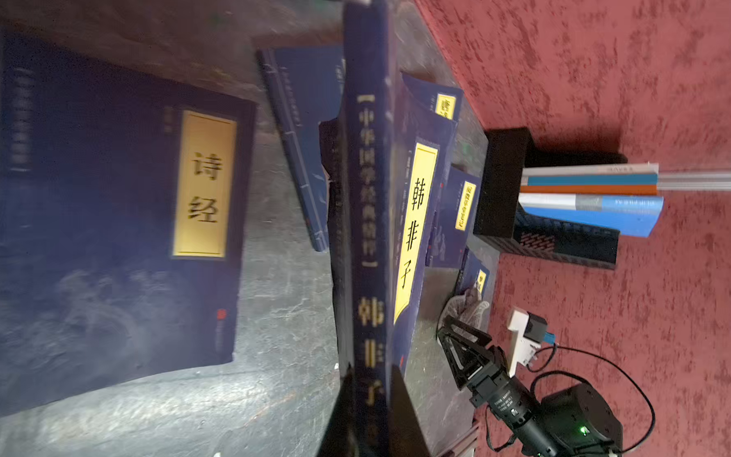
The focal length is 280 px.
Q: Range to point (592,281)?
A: 29.8 in
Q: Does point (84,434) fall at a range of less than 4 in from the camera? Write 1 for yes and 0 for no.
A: 0
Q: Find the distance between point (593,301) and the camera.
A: 29.4 in
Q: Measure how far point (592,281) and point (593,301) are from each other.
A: 2.0 in
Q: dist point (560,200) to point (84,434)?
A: 29.2 in
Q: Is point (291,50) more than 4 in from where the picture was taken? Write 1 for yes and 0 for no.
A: 1
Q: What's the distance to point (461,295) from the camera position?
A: 24.7 in
